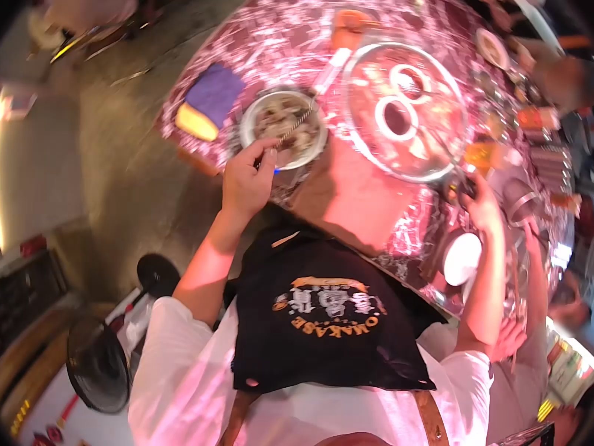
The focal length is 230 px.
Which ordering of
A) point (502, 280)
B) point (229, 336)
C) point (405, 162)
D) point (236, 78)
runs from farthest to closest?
point (405, 162), point (236, 78), point (502, 280), point (229, 336)

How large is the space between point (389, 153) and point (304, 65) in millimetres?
330

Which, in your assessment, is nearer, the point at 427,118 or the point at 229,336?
the point at 229,336

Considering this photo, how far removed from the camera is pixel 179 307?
0.32 m

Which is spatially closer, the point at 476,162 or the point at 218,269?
the point at 218,269

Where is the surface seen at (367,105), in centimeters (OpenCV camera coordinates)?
(18.6, -31.3, 52.9)

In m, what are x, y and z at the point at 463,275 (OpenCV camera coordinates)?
(0.562, 0.169, 0.603)

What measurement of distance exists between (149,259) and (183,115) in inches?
55.07

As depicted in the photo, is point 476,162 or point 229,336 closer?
point 229,336

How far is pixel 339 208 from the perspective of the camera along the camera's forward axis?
59.1cm

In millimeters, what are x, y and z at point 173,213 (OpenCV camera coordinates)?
(-833, -71, 1379)

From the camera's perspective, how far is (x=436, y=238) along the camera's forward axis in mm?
635

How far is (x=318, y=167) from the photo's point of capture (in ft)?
1.85

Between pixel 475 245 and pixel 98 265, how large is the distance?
252.8 centimetres

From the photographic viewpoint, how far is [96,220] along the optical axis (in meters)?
1.26

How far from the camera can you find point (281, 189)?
570mm

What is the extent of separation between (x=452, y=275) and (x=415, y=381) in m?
0.55

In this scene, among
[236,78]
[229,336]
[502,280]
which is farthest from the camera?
[236,78]

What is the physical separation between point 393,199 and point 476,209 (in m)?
0.27

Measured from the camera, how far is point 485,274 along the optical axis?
1.017 feet

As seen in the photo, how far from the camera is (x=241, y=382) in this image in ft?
0.57

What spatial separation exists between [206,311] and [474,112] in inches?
37.46

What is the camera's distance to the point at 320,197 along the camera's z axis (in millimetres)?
581
